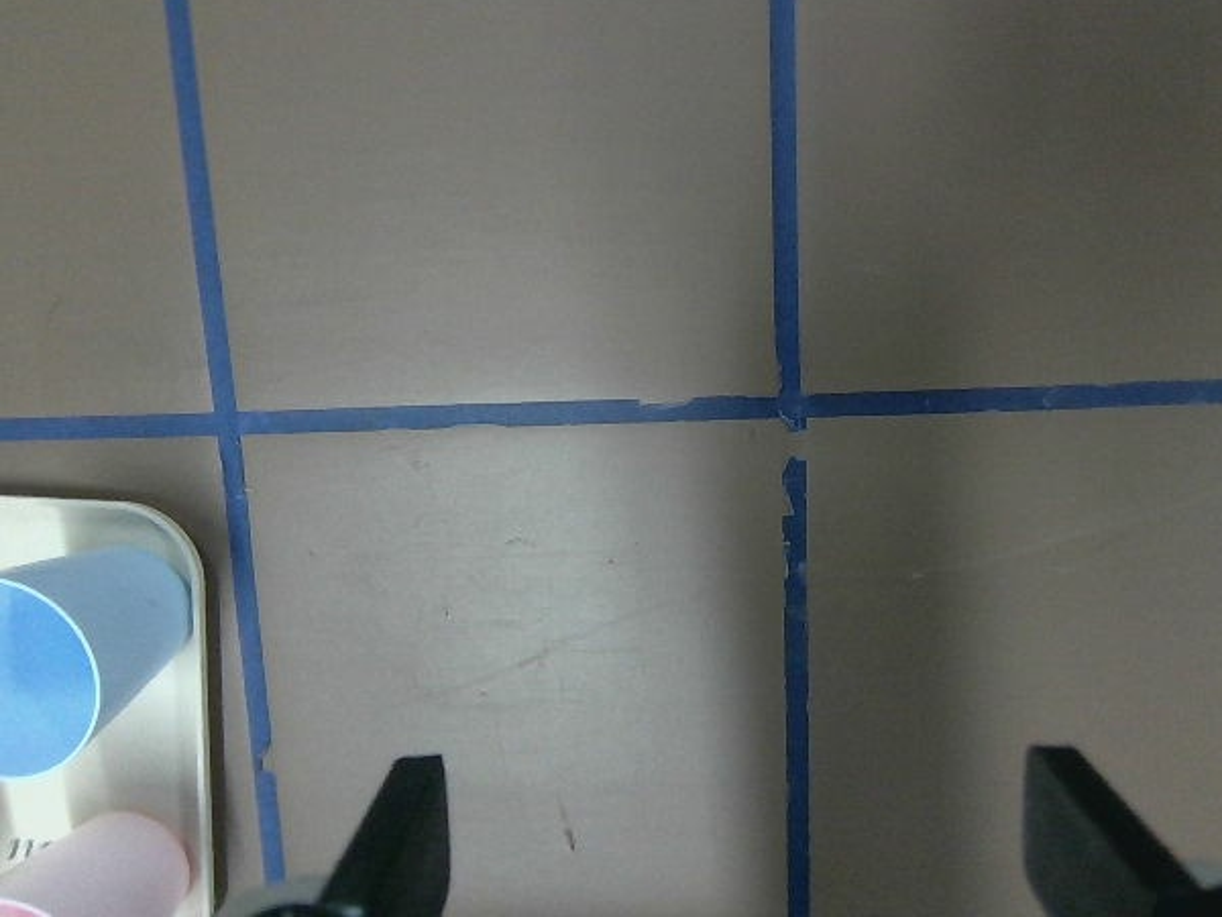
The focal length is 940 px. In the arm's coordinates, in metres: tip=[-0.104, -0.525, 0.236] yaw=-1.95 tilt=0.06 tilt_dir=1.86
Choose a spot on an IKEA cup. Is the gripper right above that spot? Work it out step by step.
IKEA cup: pixel (96, 620)
Where the gripper would land: (713, 485)
Error right in the picture: about -0.228 m
Error up in the picture: about -0.037 m
Picture right, in the arm's axes = (cos(yaw), sin(yaw)) = (cos(-1.95), sin(-1.95)) = (-0.370, -0.929)
Picture up, in the arm's axes = (-sin(yaw), cos(yaw)) = (0.929, -0.370)
Move = error right * picture right + error up * picture up = -0.228 * (-0.370, -0.929) + (-0.037) * (0.929, -0.370) = (0.050, 0.226) m
Target = tip + move = (-0.104, -0.525) + (0.050, 0.226) = (-0.054, -0.299) m
Length of the move = sqrt(0.050^2 + 0.226^2) = 0.231 m
Lined up (within 0.02 m)? 0.231 >= 0.02, so no
